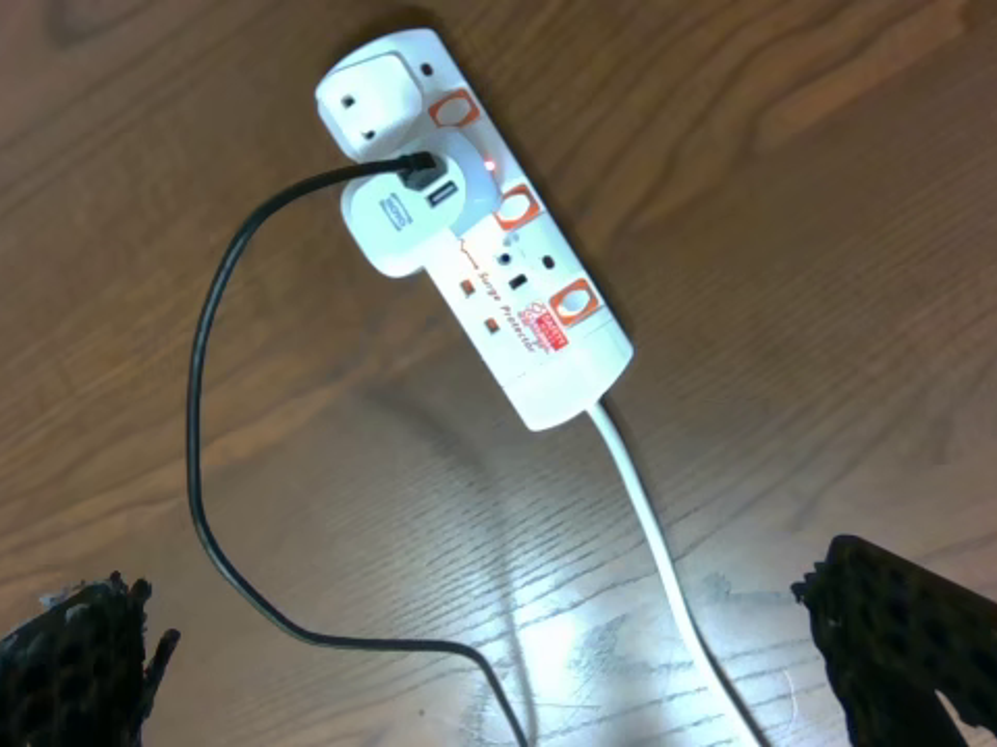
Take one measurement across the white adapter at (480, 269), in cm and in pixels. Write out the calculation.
Actual size ~ 20.7 cm
Edges: (346, 59), (574, 415)
Size in the image = sqrt((574 - 346)**2 + (415 - 59)**2) = 423 px
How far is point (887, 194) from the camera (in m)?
0.323
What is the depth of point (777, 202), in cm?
33.1
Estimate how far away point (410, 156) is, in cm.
29.2
